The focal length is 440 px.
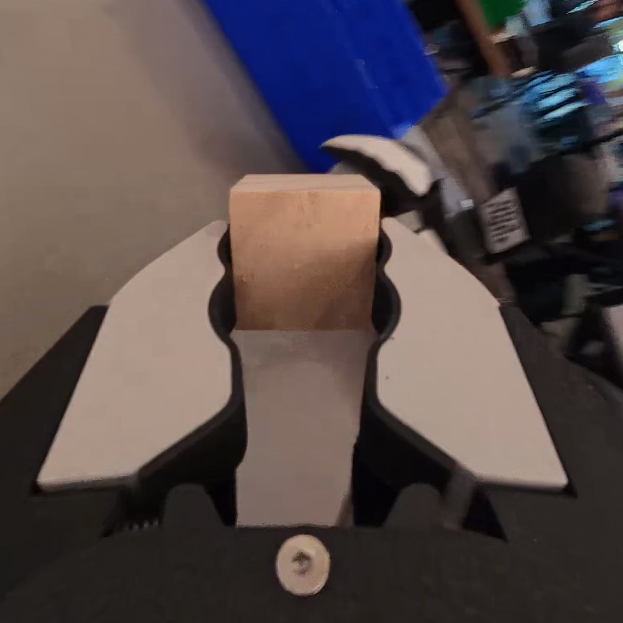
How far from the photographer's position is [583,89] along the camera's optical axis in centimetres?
439.2

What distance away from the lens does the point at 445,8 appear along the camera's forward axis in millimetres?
1458

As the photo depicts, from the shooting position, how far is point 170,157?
304mm

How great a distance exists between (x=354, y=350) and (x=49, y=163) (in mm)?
278

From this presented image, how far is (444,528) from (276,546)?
21 mm

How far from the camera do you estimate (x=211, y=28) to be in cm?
36.9

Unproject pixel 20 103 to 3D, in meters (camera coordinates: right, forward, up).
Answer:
(-0.164, 0.234, 0.120)

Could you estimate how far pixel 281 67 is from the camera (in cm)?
36.7

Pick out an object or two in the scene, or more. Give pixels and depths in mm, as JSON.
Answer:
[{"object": "wooden cube", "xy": [304, 272], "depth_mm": 116}]

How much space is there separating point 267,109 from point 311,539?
41.3cm

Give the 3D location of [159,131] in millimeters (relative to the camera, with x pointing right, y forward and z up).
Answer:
(-109, 301, 132)

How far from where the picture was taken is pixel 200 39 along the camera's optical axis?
354 millimetres

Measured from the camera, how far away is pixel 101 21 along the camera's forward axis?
11.19 inches

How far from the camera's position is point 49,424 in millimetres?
71

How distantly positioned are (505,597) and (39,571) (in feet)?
0.17
